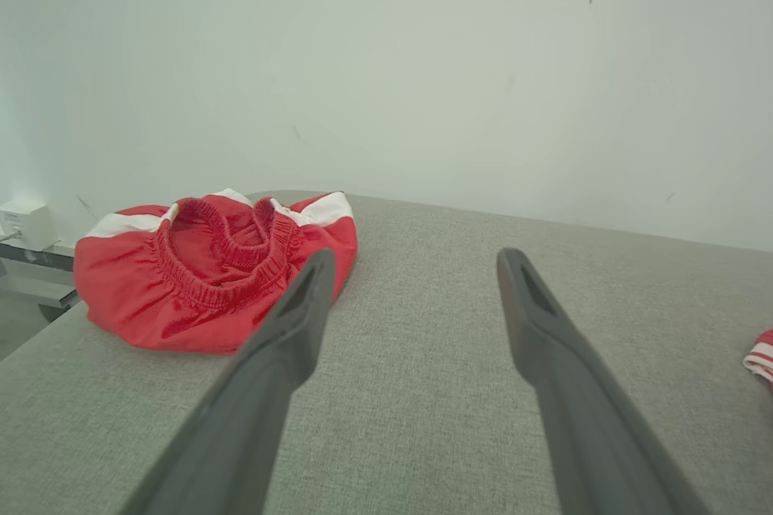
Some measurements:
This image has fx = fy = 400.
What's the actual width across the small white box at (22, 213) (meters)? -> 0.099 m
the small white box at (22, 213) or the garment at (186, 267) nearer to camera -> The garment
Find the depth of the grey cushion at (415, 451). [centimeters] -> 20.8 cm
